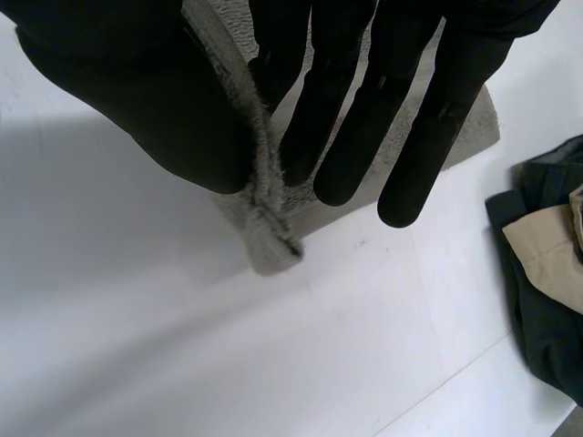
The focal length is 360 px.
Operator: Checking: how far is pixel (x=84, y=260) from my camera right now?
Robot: 171 mm
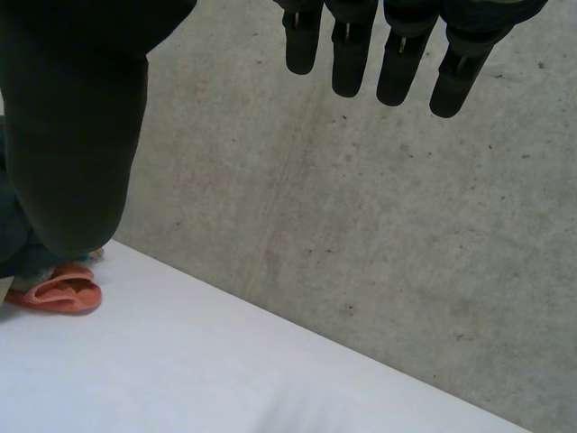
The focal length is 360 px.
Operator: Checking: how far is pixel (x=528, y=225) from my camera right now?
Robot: 605 mm
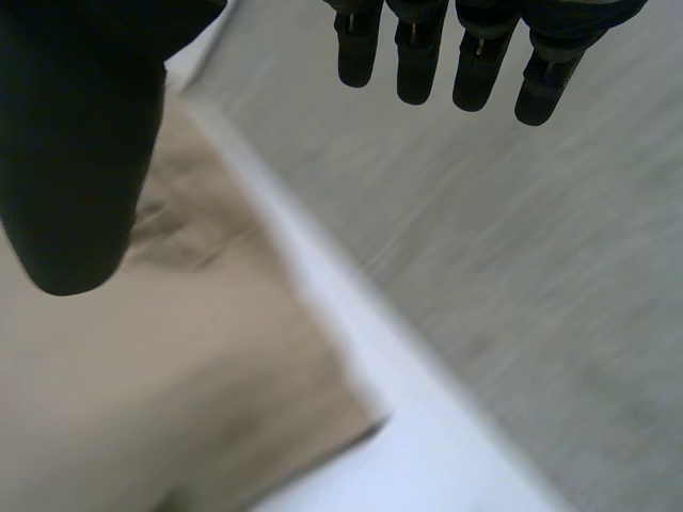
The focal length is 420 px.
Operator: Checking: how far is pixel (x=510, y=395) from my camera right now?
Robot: 597 mm
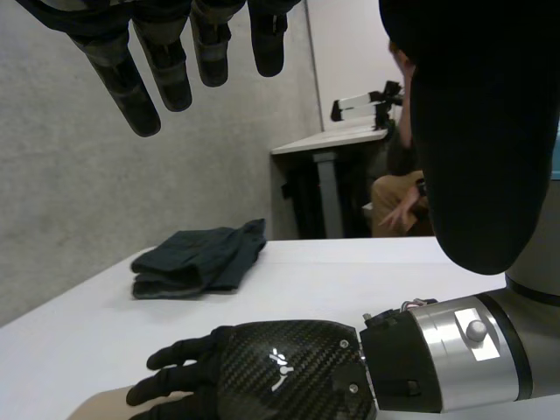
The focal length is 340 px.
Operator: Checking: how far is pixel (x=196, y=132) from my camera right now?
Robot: 1238 mm
